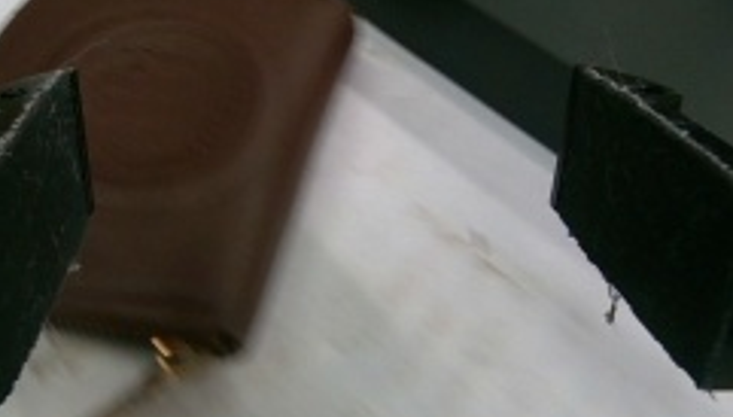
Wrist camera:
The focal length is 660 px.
At what distance from the camera does the pouch at 187,120 appear in centimeters? No need to be exact. Leave out the unit.
15
Range to point 406,175 in centimeters? No need to be exact. Leave out the unit.
18
If you stretched a string from the pouch at 187,120 straight to point 168,321, how long would it be in centimeters? No need to be exact. Leave out the unit.
5
How far apart, point to point, are point 16,238 and point 406,175 in centimeters? No need to be exact. Leave out the unit.
11
Find the distance between point 621,168 and the camera. (in centimeters) No need to be exact. Leave out the unit.
10
